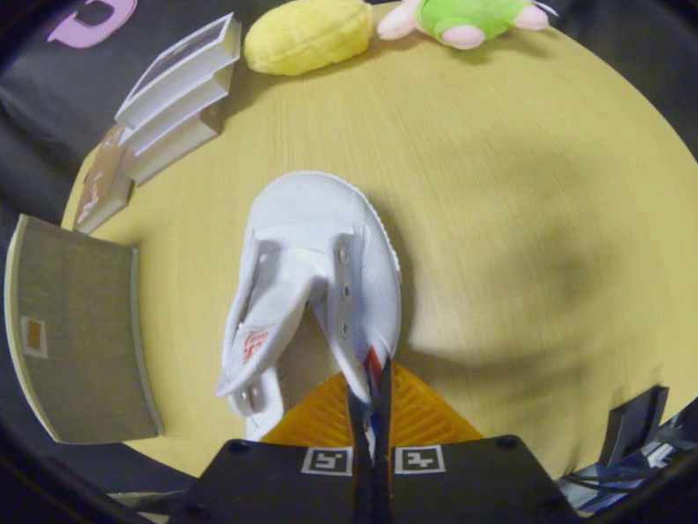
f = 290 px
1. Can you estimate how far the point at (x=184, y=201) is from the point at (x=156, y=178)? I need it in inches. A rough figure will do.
The direct distance between the point at (x=156, y=178) and the point at (x=184, y=201) works out to 4 inches.
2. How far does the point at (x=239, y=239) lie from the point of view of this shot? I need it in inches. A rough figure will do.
From the viewpoint of this photo, the point at (x=239, y=239) is 10 inches away.
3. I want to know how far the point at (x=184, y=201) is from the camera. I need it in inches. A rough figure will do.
The distance between the camera and the point at (x=184, y=201) comes out to 11 inches.
